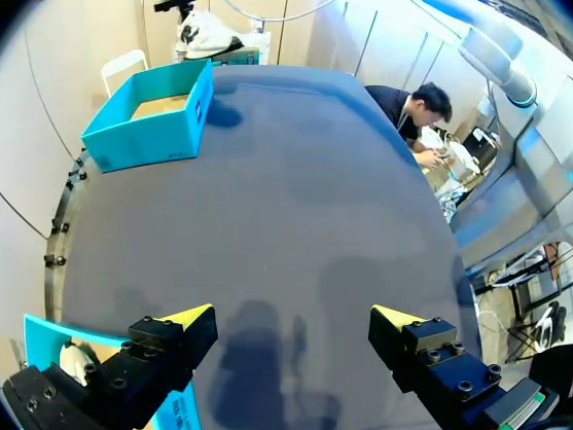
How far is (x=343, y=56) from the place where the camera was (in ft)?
5.61

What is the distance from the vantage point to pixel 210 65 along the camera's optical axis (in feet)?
1.81

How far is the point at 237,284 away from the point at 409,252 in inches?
14.27

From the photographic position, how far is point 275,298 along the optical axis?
0.34m

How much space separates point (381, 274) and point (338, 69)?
222.4cm

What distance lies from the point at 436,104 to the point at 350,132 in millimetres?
704

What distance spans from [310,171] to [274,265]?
9.54 inches

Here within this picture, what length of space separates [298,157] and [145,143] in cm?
37.4

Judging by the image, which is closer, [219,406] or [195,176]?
[219,406]

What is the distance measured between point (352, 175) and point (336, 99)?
15.90 inches

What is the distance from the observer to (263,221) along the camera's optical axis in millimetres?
416

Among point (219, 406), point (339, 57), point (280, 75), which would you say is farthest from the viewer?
point (339, 57)

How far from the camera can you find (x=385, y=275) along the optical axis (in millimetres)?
384

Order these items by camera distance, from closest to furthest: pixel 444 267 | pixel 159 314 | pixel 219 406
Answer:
1. pixel 219 406
2. pixel 159 314
3. pixel 444 267

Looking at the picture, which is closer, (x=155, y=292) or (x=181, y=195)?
(x=155, y=292)

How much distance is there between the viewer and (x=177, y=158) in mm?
475

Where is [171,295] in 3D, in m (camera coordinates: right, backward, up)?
(-0.200, -0.319, -0.136)

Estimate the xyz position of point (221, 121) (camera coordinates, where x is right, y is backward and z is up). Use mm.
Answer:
(-188, -570, 270)

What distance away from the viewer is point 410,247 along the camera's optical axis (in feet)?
1.39

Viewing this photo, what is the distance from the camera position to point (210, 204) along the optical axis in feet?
1.39

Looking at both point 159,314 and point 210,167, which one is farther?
point 210,167

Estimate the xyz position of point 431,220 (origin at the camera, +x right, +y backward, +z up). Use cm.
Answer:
(37.4, -47.3, -1.0)

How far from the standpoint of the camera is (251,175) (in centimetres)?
47.4
